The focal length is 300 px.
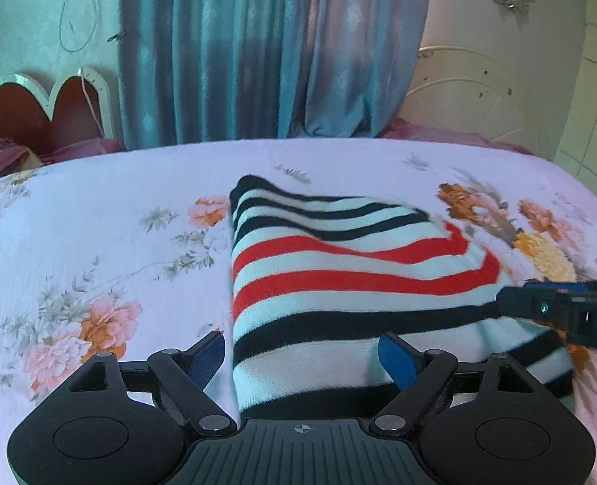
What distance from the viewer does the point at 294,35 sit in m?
1.128

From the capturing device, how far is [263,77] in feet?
4.177

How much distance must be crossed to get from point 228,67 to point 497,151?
1.166 metres

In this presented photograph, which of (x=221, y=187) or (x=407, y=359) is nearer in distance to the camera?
(x=407, y=359)

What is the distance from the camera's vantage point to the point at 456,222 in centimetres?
34.9

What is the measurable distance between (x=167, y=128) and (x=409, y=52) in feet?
4.113

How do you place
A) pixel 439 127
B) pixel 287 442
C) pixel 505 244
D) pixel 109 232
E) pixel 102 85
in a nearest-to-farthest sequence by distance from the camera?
pixel 287 442 → pixel 109 232 → pixel 505 244 → pixel 102 85 → pixel 439 127

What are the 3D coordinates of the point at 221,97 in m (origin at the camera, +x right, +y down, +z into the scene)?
(-0.364, -0.695, 1.272)

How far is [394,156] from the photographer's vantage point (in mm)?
487

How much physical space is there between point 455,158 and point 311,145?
287 mm

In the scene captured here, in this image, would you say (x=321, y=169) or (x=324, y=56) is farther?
(x=324, y=56)

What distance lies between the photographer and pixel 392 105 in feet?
4.481

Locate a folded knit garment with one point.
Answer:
(342, 267)

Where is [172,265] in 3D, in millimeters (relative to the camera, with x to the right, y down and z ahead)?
(-112, 19, 250)

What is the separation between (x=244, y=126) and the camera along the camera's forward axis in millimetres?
1383

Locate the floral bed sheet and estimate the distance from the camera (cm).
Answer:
(102,236), 27.6 cm

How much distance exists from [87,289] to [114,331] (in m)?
0.062

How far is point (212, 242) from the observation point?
27.9 centimetres

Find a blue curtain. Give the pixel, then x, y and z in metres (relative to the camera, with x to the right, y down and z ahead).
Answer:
(262,68), at (-0.171, -0.832, 1.247)

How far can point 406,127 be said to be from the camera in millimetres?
1502
